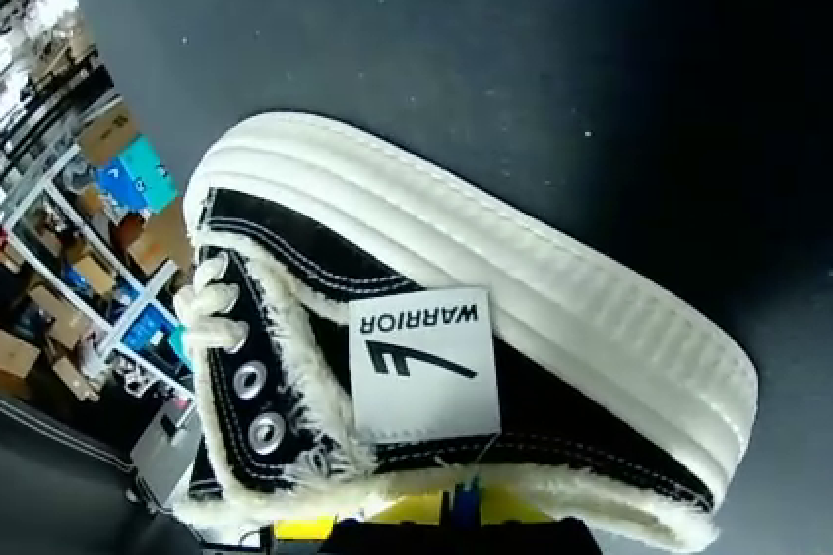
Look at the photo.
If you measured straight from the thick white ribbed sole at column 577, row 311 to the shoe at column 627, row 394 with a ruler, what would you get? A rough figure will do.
They're about 1 inch apart.
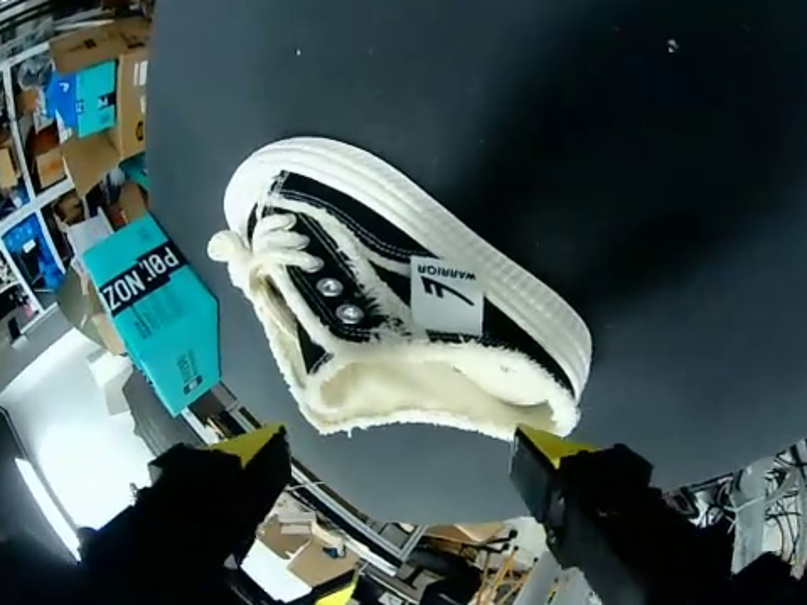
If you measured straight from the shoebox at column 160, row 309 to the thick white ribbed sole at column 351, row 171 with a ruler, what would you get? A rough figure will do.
They're about 15 inches apart.
